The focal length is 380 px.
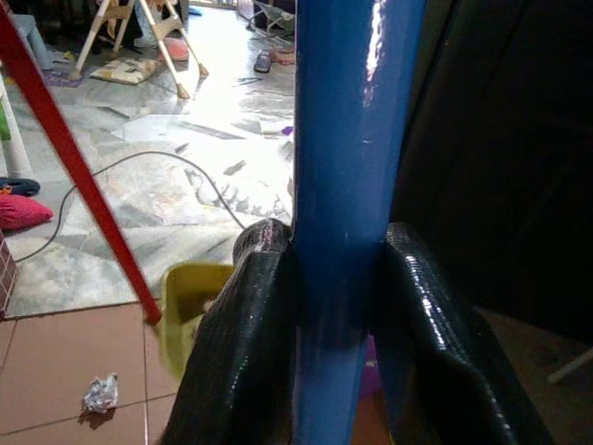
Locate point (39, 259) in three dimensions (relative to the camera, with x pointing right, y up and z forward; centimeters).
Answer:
(-73.5, -11.7, 108.8)

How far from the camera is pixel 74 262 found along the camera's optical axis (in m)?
1.095

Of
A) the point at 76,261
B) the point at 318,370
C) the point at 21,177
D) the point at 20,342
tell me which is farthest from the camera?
the point at 21,177

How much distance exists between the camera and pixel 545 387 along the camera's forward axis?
98.0cm

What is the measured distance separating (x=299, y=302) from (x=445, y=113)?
0.939 meters

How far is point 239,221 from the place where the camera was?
4.416 ft

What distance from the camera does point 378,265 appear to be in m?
0.083

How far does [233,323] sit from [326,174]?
0.032m

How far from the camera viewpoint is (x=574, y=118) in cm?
85.2

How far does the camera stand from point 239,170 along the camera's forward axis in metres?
1.617

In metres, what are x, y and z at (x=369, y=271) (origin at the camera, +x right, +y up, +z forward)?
(0.016, -0.012, 0.083)

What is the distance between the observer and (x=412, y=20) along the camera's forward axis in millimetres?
67

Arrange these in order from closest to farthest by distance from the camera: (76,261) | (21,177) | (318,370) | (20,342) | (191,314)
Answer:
(318,370)
(191,314)
(20,342)
(76,261)
(21,177)

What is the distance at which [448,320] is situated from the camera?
6.1 cm

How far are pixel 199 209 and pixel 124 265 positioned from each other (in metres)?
0.829

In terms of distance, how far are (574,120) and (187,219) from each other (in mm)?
1130

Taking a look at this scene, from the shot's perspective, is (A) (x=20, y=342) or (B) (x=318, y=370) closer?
(B) (x=318, y=370)

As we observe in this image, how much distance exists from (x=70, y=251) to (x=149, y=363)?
0.469 m

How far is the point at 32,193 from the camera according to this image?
128.5cm

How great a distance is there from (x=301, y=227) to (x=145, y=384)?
927 millimetres

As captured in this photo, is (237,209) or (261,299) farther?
(237,209)

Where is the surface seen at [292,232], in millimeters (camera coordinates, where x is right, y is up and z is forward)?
(-1, -3, 85)

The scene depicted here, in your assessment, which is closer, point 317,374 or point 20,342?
point 317,374
